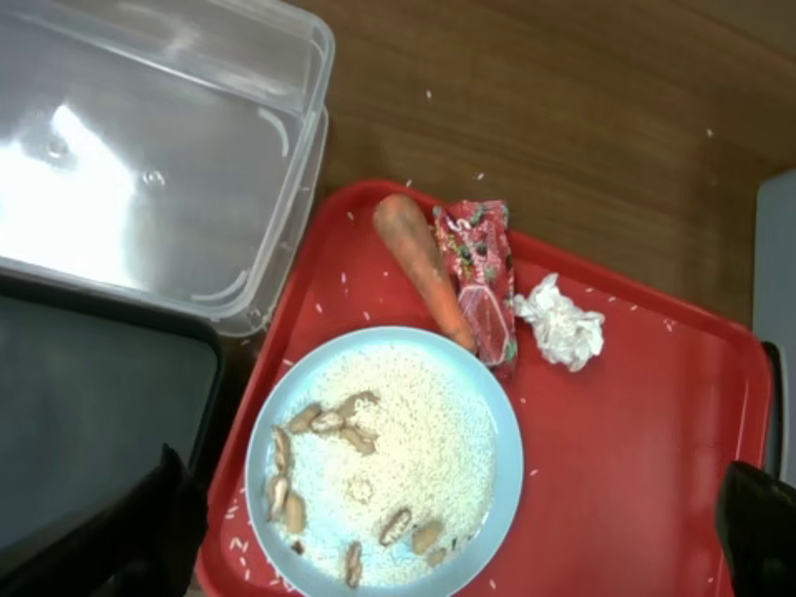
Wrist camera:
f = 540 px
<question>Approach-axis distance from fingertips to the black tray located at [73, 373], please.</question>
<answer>19.9 centimeters.</answer>
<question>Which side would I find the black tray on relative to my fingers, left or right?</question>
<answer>Left.</answer>
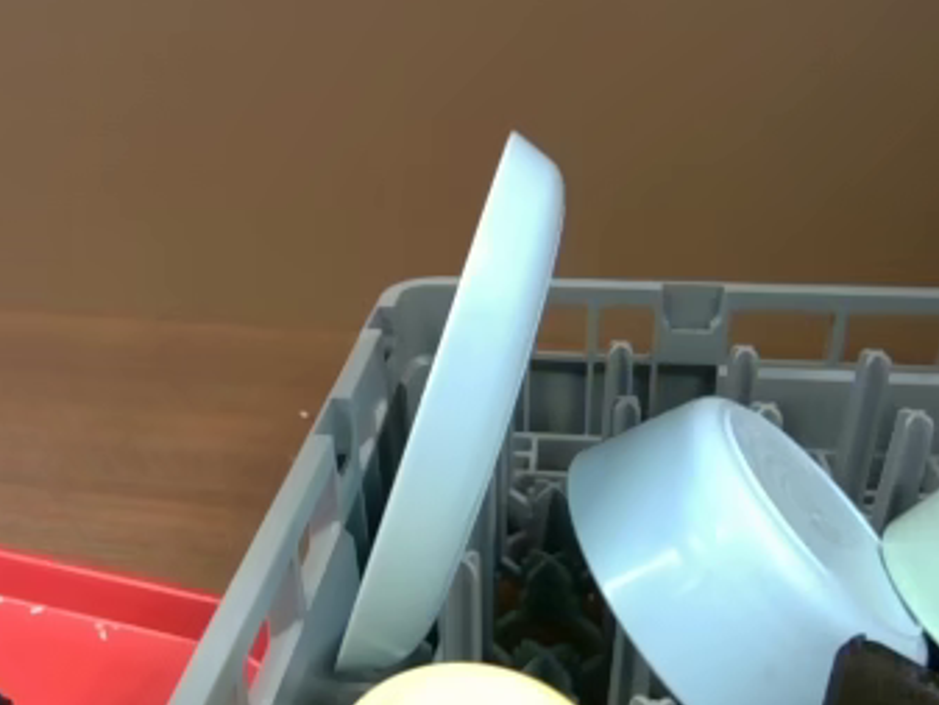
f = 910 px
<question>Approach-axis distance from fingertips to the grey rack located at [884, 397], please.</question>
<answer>30.2 centimeters.</answer>
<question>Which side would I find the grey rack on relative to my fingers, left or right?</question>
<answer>Right.</answer>
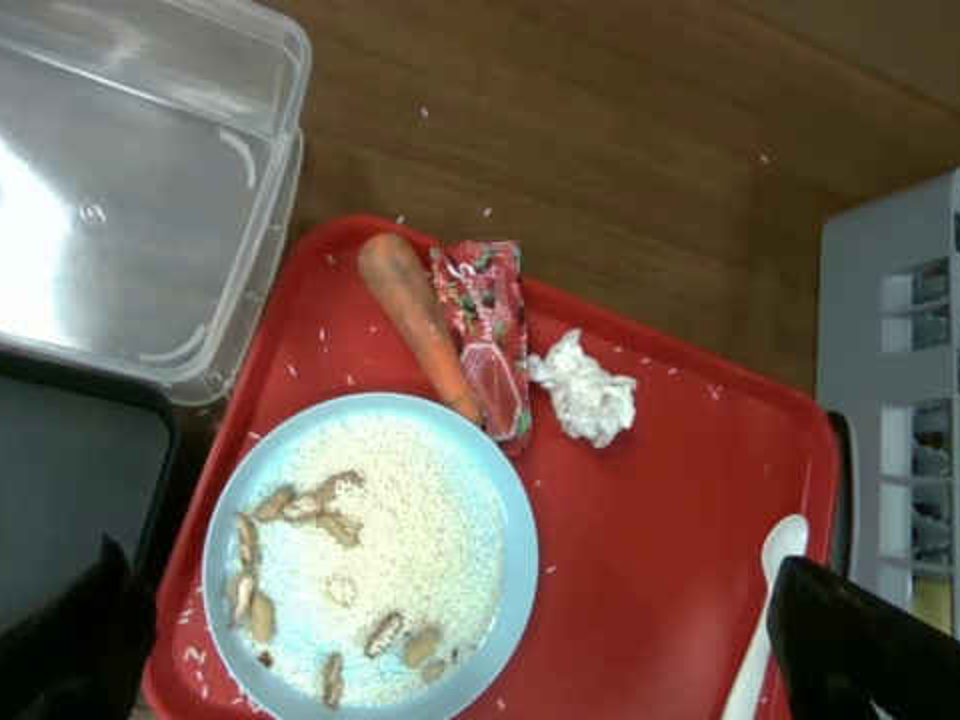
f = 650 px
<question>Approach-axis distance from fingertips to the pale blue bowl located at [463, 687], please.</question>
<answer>17.6 centimeters.</answer>
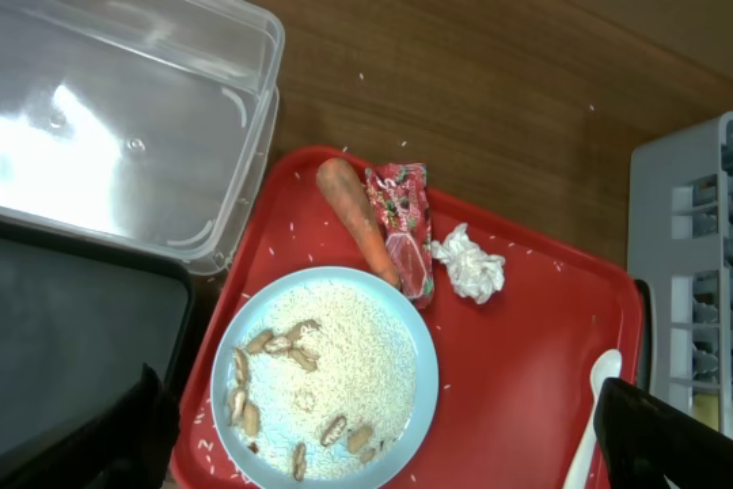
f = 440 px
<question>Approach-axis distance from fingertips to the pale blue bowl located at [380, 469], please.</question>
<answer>17.5 centimeters.</answer>
